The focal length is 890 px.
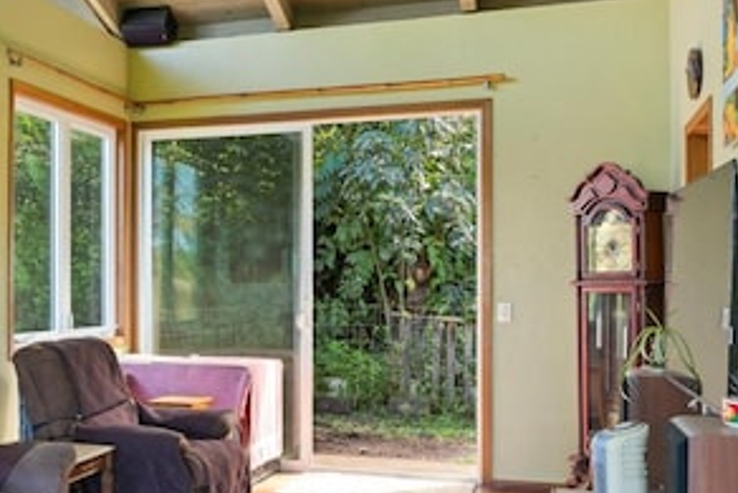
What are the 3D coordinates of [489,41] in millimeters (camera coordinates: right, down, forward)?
(686, -1209, 5577)

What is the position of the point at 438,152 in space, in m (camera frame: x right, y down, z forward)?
(0.53, -0.74, 7.36)

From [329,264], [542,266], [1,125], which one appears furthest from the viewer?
[329,264]

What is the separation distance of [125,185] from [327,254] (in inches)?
77.4

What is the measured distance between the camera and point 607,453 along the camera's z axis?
2.37m

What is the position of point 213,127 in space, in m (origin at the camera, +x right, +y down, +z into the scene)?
(-1.04, -0.78, 5.85)

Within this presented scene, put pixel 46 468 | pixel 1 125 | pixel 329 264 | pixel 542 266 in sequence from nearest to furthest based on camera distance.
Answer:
pixel 46 468 < pixel 1 125 < pixel 542 266 < pixel 329 264

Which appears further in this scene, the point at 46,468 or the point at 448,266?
the point at 448,266

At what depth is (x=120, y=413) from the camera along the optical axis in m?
4.27

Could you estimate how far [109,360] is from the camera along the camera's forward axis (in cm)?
447

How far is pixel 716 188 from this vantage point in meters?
2.71

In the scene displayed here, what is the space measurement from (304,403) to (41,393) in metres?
2.19

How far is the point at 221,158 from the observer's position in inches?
232

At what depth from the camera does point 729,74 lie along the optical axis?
12.0ft

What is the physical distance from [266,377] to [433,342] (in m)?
2.46

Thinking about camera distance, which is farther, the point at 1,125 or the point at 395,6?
the point at 395,6

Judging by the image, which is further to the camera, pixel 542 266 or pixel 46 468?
pixel 542 266

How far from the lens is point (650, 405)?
3.64m

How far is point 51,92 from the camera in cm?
493

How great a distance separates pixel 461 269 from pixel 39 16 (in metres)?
3.92

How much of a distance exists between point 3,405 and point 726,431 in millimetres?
3451

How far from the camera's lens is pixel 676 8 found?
5.20m

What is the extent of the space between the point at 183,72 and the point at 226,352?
1.89 meters
